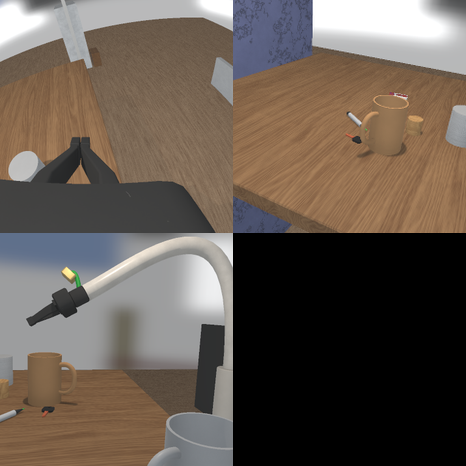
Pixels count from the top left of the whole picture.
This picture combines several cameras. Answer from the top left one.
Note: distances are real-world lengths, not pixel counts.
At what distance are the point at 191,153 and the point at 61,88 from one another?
1.222m

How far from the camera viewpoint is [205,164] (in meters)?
1.254

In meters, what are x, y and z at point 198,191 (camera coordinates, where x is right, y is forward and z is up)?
(0.640, 1.107, -0.535)

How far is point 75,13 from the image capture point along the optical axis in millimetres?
1910

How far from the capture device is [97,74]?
2360mm

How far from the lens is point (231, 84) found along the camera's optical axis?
5.308 ft

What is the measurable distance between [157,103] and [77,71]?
4.429ft

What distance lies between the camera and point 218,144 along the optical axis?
1.369 metres

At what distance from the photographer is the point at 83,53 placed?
233.6cm

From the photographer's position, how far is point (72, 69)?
59.9cm

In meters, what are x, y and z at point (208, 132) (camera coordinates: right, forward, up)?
(0.883, 1.472, -0.132)

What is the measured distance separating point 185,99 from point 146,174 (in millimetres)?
1004

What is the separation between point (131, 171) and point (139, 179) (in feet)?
0.312

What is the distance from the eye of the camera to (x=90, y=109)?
43.1cm

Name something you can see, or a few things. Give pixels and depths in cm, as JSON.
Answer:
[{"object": "cylinder", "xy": [24, 166], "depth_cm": 24.4}]
